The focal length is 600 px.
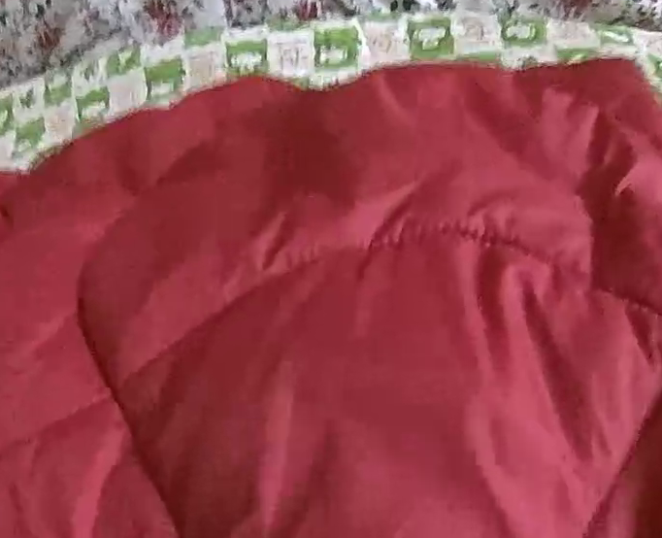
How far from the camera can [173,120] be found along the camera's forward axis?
239 mm

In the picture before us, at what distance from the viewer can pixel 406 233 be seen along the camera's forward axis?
0.145 metres

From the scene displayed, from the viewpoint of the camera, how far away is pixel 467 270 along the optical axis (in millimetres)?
133

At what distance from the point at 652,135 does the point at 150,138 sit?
18.9 centimetres

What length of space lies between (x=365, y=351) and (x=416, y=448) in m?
0.023

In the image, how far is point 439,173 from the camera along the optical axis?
0.535ft

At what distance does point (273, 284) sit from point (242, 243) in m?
0.019

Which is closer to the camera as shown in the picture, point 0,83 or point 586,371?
point 586,371

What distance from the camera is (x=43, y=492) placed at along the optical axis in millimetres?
106

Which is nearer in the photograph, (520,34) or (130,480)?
(130,480)

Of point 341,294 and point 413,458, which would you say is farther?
point 341,294

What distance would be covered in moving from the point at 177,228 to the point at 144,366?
5.2 centimetres

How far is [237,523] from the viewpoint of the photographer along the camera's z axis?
0.306 ft

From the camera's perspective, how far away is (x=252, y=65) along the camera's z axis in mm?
528

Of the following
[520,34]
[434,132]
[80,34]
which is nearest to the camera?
[434,132]

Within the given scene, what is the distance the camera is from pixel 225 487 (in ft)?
0.323

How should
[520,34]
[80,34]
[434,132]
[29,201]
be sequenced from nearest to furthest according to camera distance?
[434,132] < [29,201] < [520,34] < [80,34]

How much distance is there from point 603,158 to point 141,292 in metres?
0.145

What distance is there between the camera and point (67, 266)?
6.88 inches

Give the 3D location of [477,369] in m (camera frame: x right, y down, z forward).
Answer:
(0.027, 0.018, 0.109)

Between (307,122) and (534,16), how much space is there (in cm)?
42.1

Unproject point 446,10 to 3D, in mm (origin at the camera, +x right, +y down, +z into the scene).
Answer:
(101, -251, 522)

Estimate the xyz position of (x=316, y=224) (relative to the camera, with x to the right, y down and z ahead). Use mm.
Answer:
(-4, -11, 150)
